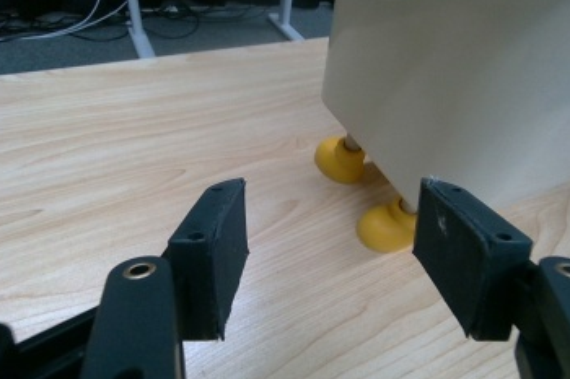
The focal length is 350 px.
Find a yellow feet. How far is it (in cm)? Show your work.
Pixel: (386, 226)
Edge pixels: (380, 205), (396, 251)
Size in the image = sqrt((396 - 380)^2 + (251 - 205)^2) = 49 px
True size: about 3.5 cm
Distance = focal length * true size / size in the image = 350 * 3.5 / 49 = 25.0 cm
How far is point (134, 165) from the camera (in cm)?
27.5
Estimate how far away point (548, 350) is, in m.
0.06
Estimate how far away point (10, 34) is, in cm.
147.7
